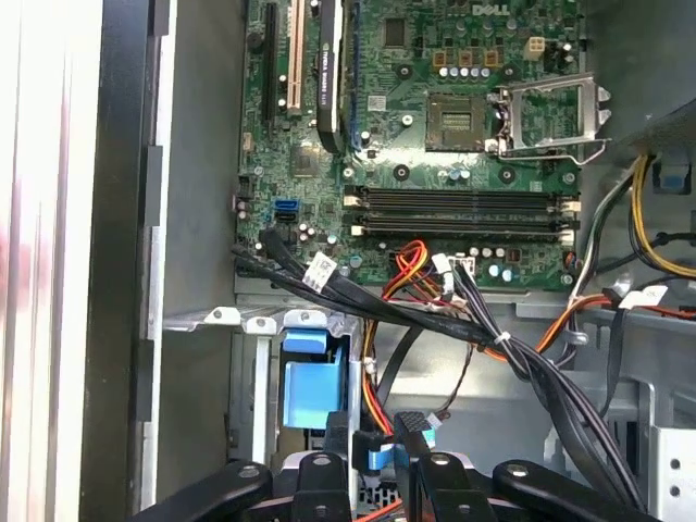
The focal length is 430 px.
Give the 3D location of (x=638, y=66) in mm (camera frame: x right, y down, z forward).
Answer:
(171, -116, 249)

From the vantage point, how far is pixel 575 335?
0.273m

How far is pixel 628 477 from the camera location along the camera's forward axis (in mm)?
196

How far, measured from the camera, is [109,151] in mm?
164

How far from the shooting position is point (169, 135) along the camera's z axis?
17.0 centimetres

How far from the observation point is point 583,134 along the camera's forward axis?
0.284 metres

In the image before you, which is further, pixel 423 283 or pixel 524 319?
pixel 524 319

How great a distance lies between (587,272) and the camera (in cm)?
29.4

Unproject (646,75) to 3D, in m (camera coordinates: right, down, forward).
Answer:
(0.171, -0.108, 0.242)

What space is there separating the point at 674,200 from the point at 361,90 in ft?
0.789

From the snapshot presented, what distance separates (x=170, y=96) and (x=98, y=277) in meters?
0.077

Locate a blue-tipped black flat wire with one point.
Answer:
[369, 448]

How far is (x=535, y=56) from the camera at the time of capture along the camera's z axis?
30.3 centimetres

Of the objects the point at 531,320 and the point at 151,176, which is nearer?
the point at 151,176

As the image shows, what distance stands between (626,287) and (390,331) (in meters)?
0.167

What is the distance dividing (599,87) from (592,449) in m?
0.223

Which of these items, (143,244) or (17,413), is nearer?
(143,244)

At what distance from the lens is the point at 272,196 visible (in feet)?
1.044
